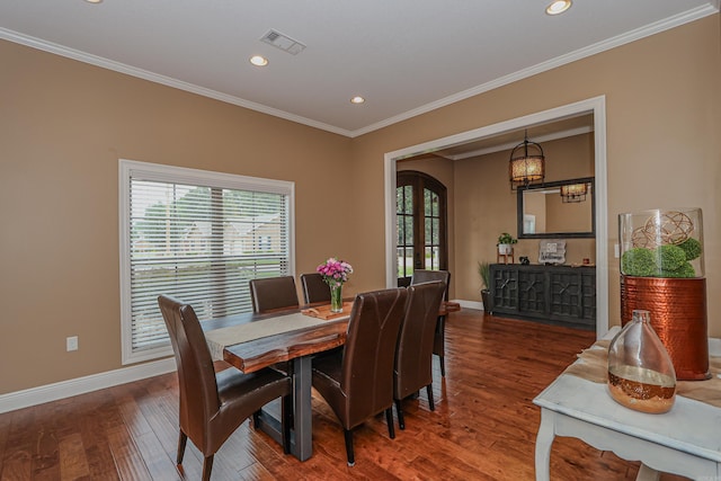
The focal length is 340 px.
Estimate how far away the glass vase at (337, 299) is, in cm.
272.1
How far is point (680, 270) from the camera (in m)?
1.23
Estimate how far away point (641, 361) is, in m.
1.01
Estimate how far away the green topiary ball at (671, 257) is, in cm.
123.8
